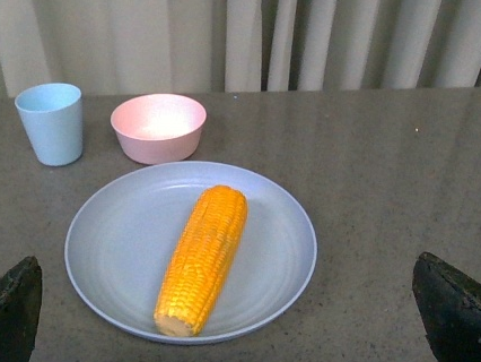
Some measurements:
Prompt: If the corn started tipping sideways toward the cup, which side of the corn, left or right as the camera sees it, would need a brace?
A) left
B) right
Response: A)

Prompt: If someone meant to list the cup and the corn from right to left but mistakenly went left to right, which would they name first, the cup or the corn?
A) the cup
B) the corn
Response: A)

